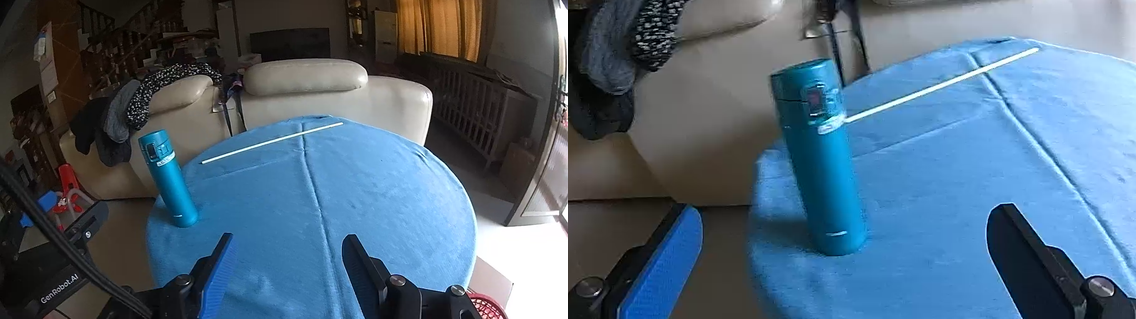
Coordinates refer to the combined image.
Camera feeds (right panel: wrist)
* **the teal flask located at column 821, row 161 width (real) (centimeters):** 6
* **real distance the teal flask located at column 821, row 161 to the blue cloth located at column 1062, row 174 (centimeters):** 34
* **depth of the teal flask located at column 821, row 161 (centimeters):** 36
